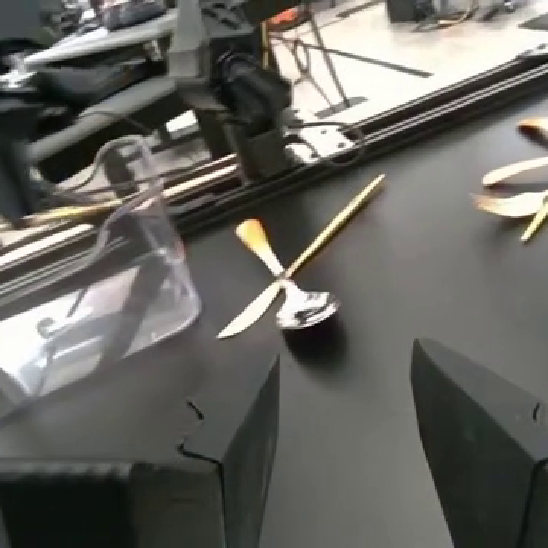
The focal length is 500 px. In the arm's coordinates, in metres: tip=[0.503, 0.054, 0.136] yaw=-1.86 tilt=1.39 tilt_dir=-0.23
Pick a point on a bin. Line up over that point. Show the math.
Bin: pixel (5, 343)
Spot straight below the gripper: below the picture
Error right in the picture ≈ -0.252 m
Error up in the picture ≈ 0.186 m
Picture right, in the arm's axes = (cos(yaw), sin(yaw)) = (cos(-1.86), sin(-1.86)) = (-0.285, -0.958)
Picture up, in the arm's axes = (-sin(yaw), cos(yaw)) = (0.958, -0.285)
Move = error right × picture right + error up × picture up = -0.252 × (-0.285, -0.958) + 0.186 × (0.958, -0.285) = (0.250, 0.188) m
Target = tip + move = (0.503, 0.054) + (0.250, 0.188) = (0.753, 0.242) m
Length of the move = √(0.250² + 0.188²) = 0.313 m
Already lined up (within 0.02 m)? 0.313 ≥ 0.02, so no
